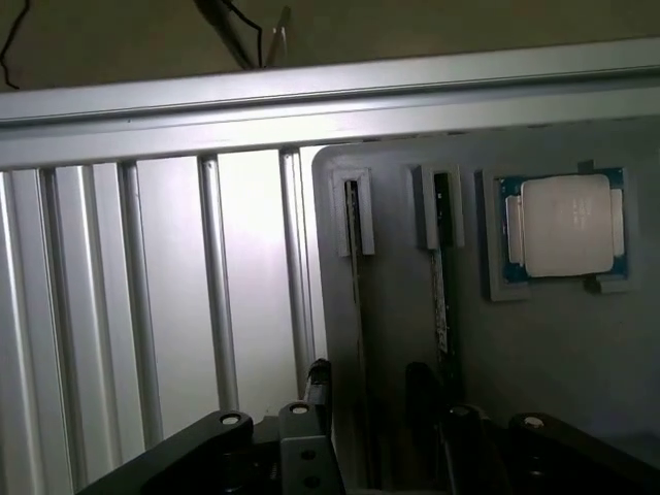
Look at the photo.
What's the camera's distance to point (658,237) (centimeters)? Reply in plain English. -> The distance from the camera to point (658,237) is 18.0 cm.
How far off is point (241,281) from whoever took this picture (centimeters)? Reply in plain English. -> Point (241,281) lies at roughly 19.9 cm from the camera.
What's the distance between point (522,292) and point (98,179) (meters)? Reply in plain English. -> The distance of point (522,292) from point (98,179) is about 0.204 m.
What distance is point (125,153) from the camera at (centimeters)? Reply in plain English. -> Measured from the camera, point (125,153) is 19.3 cm away.
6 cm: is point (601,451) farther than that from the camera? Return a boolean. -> True
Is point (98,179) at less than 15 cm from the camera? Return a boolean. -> False
